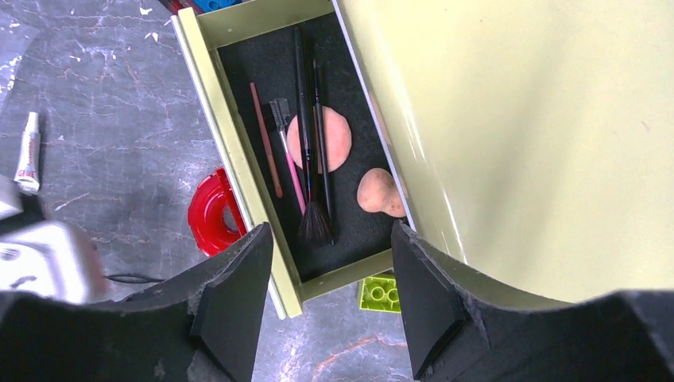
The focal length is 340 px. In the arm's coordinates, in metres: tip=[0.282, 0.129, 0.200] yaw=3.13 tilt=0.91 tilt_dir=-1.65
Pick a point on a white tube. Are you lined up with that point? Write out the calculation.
White tube: at (26, 161)
Where the gripper would land, going straight down: (317, 215)
Gap right in the picture ≈ -0.260 m
Gap up in the picture ≈ 0.047 m
Picture right, in the arm's axes = (cos(yaw), sin(yaw)) = (cos(3.13), sin(3.13)) = (-1.000, 0.012)
Picture up, in the arm's axes = (-sin(yaw), cos(yaw)) = (-0.012, -1.000)
Move = gap right · picture right + gap up · picture up = -0.260 · (-1.000, 0.012) + 0.047 · (-0.012, -1.000) = (0.259, -0.050) m
New position = tip + move = (0.282, 0.129) + (0.259, -0.050) = (0.541, 0.079) m
Distance to move = √(0.259² + (-0.050)²) = 0.264 m
Lined up (within 0.02 m)? 0.264 ≥ 0.02, so no
